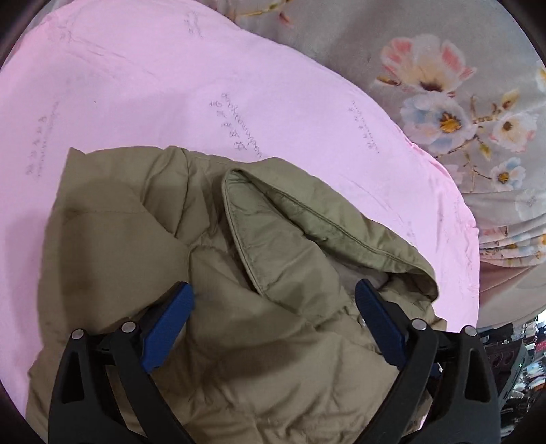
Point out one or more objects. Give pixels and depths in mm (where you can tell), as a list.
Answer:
- grey floral bedcover [444,85]
- khaki padded jacket [137,239]
- pink sheet [137,85]: 157 mm

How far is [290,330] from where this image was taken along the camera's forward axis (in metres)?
0.118

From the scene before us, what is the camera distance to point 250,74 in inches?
9.83

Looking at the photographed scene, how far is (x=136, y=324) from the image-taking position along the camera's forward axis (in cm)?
6.2

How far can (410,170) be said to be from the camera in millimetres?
374

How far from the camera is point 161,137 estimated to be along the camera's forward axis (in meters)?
0.165

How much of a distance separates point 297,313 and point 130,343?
10.8 centimetres

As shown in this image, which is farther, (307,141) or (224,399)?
(307,141)

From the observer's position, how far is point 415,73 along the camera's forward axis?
0.280 m

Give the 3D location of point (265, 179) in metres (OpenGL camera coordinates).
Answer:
(-0.005, 0.027, -0.137)

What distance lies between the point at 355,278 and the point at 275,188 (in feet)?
0.371

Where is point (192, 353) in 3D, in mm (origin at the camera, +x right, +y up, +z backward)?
(-48, -79, -101)

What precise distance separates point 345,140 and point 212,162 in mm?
224

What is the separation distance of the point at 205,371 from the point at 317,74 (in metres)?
0.439

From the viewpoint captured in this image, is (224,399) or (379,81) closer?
(224,399)

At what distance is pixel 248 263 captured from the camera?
0.423ft

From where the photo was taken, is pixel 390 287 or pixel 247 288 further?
pixel 390 287

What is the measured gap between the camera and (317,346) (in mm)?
115
